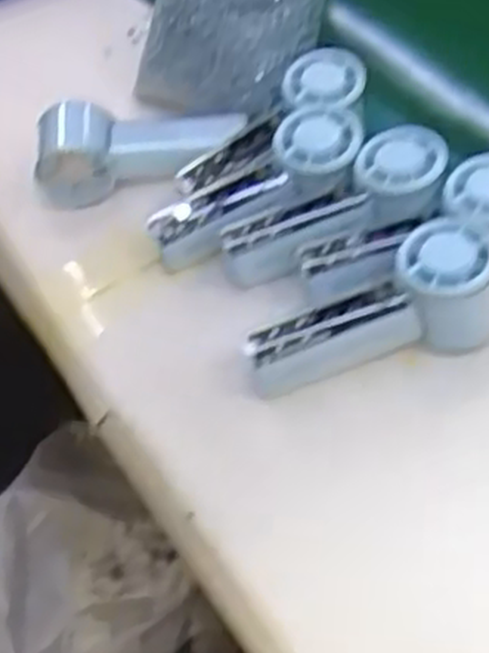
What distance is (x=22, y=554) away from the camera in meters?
1.243

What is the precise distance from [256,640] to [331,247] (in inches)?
8.69

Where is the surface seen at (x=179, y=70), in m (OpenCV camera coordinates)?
(-0.049, -0.195, 0.691)

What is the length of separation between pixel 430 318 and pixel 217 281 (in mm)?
144

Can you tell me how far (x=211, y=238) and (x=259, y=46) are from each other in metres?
0.159

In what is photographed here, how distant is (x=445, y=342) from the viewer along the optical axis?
1.759ft

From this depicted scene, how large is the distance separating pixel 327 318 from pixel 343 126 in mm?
145

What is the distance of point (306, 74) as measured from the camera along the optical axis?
62.3 cm

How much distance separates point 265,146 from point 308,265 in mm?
115

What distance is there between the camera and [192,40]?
66.6 centimetres

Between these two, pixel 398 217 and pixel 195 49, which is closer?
pixel 398 217

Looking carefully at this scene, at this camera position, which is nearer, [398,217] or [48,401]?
[398,217]

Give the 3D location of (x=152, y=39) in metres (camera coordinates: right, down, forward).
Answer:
(-0.070, -0.220, 0.695)

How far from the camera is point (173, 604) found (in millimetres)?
1213

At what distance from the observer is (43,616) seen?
1.225m

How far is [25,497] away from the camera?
4.003 feet

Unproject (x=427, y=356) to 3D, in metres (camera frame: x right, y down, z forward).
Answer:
(0.107, 0.017, 0.536)

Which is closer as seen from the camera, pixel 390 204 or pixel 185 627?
pixel 390 204

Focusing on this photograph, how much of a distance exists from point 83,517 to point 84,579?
7.5 cm

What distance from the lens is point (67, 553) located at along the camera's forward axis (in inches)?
49.09

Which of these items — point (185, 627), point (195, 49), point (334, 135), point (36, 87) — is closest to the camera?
point (334, 135)

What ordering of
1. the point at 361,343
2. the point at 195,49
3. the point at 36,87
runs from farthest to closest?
the point at 36,87
the point at 195,49
the point at 361,343

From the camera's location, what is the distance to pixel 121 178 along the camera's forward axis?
66.5 cm
